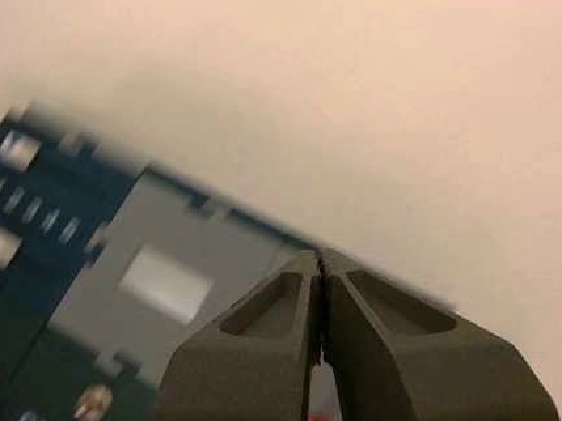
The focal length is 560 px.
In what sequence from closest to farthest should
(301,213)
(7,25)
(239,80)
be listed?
(301,213) < (239,80) < (7,25)

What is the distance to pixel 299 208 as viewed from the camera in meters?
0.42

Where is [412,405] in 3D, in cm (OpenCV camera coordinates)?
(1.7, 2.5, 7.2)

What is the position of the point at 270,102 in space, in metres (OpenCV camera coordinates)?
(-0.008, -0.088, 0.448)

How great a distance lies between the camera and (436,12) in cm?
45.9

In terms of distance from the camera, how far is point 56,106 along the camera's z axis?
47.0 centimetres

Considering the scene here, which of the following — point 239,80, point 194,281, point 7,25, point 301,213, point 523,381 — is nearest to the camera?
point 523,381

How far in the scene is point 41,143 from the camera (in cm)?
35.7

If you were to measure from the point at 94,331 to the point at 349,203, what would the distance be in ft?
0.64

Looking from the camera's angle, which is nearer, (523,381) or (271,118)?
(523,381)

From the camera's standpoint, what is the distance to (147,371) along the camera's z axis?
1.005 ft

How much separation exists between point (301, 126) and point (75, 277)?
0.20 m

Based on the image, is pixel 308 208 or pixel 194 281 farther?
pixel 308 208

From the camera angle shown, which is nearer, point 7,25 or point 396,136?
point 396,136

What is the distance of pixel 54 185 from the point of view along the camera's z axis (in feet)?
1.14

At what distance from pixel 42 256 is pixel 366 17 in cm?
31.7

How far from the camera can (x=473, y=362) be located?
0.08 metres

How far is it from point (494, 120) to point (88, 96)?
33.3cm

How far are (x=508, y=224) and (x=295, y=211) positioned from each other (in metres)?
0.15

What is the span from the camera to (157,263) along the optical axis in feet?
1.07

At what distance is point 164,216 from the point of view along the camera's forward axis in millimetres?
334

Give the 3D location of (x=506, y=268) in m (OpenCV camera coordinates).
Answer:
(0.156, 0.040, 0.386)
